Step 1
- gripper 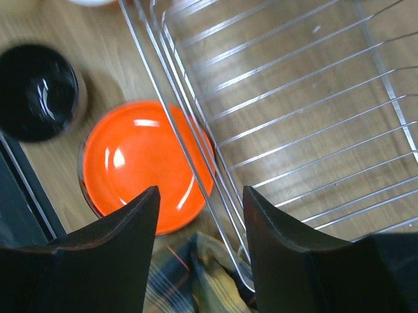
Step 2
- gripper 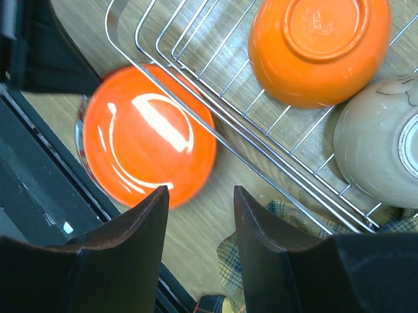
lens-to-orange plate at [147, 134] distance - 26.7 cm
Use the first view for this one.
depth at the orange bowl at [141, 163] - 30.4 cm
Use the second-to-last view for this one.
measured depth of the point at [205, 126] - 32.0 cm
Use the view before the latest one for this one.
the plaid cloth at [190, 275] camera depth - 27.2 cm
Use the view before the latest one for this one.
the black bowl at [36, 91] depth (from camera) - 32.0 cm
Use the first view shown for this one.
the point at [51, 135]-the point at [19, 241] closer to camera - the point at [51, 135]
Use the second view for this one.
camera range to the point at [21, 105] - 36.0 cm
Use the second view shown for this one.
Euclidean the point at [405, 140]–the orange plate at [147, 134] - 21.9 cm
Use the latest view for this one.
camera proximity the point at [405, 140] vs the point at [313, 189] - the point at [405, 140]
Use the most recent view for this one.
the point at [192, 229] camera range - 31.1 cm
